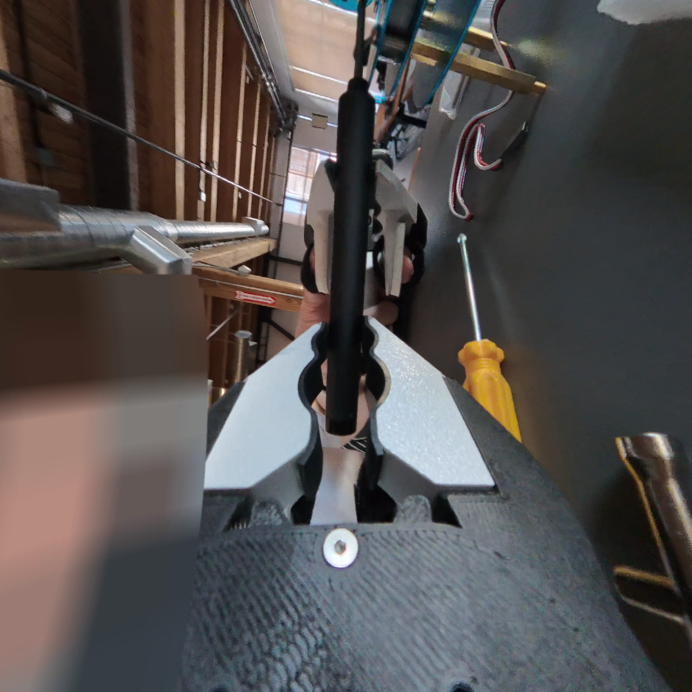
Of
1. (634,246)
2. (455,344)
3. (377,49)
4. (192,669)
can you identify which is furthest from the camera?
(455,344)

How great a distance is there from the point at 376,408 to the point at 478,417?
0.092ft

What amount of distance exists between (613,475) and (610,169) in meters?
0.091

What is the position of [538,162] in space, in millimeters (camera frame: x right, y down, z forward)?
(82, -78, 124)

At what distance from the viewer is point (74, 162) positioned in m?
2.489

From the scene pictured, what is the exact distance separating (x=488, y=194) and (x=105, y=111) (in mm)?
3673

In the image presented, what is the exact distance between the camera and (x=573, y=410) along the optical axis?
0.089 m

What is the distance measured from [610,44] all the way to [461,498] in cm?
15.3

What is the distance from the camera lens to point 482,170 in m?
0.170

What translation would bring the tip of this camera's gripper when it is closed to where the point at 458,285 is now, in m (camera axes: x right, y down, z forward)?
(0.069, -0.023, 0.021)

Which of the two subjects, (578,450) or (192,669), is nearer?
(192,669)

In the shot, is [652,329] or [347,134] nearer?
[652,329]

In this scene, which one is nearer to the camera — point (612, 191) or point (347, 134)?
point (612, 191)

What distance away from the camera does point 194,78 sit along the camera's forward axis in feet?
12.442

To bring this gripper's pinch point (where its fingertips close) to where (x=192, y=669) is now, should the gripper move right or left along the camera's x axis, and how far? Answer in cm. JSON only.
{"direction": "left", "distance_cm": 1.9}

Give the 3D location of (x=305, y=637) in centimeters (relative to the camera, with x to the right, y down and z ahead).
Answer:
(-0.6, 4.1, 4.1)

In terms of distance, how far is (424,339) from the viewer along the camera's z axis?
0.213 m

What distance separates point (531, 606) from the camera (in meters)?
0.043

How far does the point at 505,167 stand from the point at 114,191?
11.908 ft

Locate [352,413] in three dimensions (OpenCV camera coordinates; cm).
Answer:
(0.3, 3.1, 13.6)

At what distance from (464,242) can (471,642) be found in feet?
0.532

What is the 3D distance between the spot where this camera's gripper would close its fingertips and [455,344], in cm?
6.7

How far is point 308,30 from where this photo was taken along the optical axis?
4.958m

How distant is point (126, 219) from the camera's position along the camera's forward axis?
7.472ft

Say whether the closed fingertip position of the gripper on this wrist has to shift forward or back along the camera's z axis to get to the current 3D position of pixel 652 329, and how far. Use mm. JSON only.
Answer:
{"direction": "back", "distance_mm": 81}

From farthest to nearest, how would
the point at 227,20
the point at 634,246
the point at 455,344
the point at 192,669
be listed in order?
the point at 227,20, the point at 455,344, the point at 634,246, the point at 192,669

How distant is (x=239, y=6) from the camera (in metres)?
4.041
